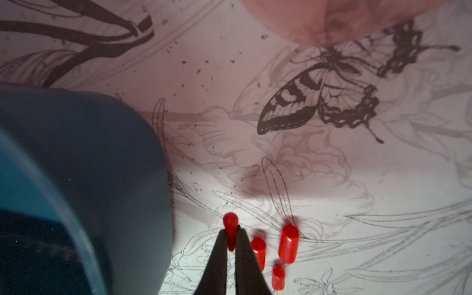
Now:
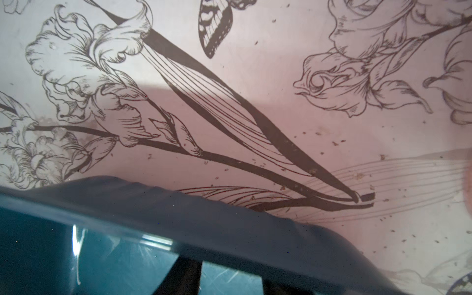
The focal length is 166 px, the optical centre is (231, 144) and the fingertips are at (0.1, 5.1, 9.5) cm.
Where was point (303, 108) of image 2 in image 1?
out of view
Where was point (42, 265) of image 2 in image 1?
out of view
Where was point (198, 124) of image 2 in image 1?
out of view
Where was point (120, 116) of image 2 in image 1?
out of view
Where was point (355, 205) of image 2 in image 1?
[136, 41]
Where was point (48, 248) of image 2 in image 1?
out of view
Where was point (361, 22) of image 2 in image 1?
out of view
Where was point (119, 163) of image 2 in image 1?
out of view
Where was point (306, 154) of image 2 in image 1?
out of view
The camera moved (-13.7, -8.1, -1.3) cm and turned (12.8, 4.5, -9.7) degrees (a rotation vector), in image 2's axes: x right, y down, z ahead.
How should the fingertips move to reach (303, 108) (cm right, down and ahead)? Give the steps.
In image 1: out of view, so can't triangulate
Depth: about 11.2 cm
Right of the camera = (x - centre x) * depth / focal length = (303 - 231) * 11.2 / 166 = 4.9 cm
Down from the camera = (y - centre y) * depth / focal length = (108 - 144) * 11.2 / 166 = -2.4 cm
From the fingertips = (right, down, depth) - fingertips = (4.9, -2.4, 11.2) - (0.1, 5.1, 9.5) = (4.8, -7.5, 1.7) cm
Between the fingers? no
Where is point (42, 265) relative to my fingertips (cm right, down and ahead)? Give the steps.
In image 1: out of view, so can't triangulate
Depth: about 12.6 cm
Right of the camera: about -14.4 cm
Down from the camera: about 8.6 cm
From the fingertips = (right, down, depth) - fingertips = (-14.4, 8.6, 12.6) - (0.1, 5.1, 9.5) = (-14.5, 3.5, 3.1) cm
Between the fingers? no
